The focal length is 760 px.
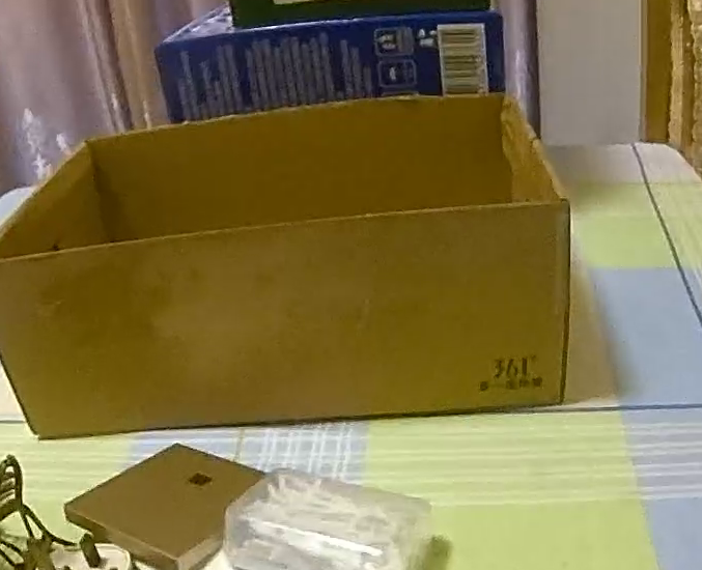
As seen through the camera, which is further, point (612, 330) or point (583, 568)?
point (612, 330)

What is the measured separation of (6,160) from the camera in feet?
5.900

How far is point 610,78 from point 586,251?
1.396ft

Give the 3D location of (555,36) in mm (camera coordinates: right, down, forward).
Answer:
(357, -450, 1302)

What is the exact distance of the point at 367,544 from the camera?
322mm

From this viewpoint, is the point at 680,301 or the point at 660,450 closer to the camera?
the point at 660,450

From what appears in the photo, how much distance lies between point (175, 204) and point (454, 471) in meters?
0.332

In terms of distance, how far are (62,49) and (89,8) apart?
0.127m

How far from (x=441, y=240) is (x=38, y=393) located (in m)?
0.261

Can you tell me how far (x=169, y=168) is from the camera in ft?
1.971

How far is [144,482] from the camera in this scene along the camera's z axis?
39.8cm

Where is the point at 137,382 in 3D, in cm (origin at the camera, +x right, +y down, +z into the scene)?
(-12.6, 5.6, 44.5)

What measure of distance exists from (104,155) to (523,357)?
367 mm

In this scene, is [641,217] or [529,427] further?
[641,217]

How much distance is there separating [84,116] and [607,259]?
1454mm

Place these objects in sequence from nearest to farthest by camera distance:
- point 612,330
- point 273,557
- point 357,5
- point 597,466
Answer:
point 273,557
point 597,466
point 612,330
point 357,5

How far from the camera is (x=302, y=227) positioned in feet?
1.278

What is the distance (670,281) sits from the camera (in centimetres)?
55.6

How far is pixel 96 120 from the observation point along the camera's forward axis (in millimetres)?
1733

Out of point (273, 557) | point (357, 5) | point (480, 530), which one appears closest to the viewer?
point (273, 557)

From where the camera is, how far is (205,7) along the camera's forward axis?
1.556 metres

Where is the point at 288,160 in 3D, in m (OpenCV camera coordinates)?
(-0.047, -0.097, 0.594)

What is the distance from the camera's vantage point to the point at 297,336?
0.423 metres
